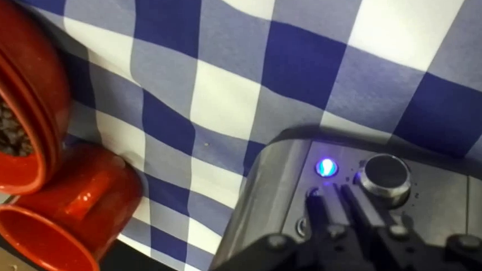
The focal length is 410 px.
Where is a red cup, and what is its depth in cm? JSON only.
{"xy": [62, 222], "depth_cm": 28.9}
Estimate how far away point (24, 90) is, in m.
0.226
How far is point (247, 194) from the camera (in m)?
0.234
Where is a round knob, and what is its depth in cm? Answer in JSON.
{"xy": [385, 183], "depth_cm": 19.2}
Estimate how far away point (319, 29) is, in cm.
20.5
